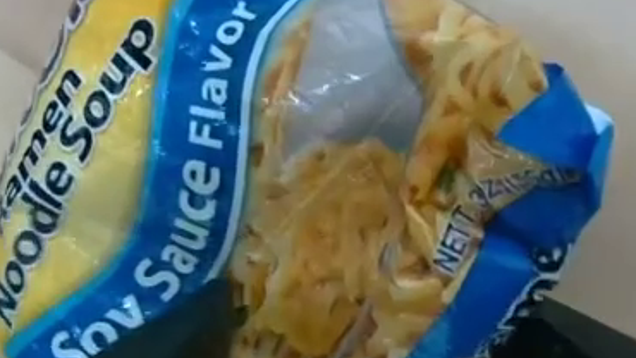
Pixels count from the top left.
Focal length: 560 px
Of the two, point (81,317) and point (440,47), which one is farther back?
point (81,317)
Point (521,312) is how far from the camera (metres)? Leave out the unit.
0.08
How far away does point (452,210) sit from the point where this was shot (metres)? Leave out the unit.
0.08
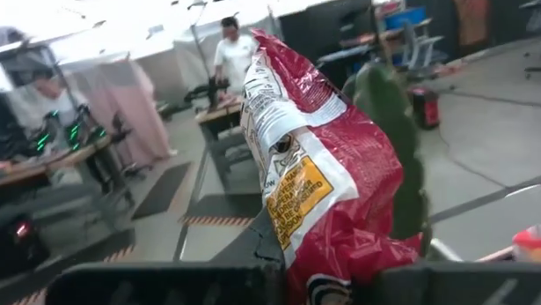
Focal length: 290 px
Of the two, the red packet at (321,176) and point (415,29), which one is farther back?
point (415,29)
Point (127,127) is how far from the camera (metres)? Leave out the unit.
4.29
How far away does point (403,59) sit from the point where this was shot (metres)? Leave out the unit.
4.08
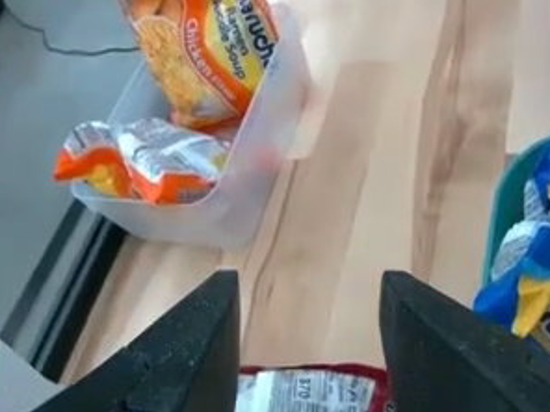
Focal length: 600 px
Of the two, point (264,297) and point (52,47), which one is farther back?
point (52,47)
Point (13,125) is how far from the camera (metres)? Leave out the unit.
2.33
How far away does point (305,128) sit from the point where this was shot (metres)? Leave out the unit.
0.46
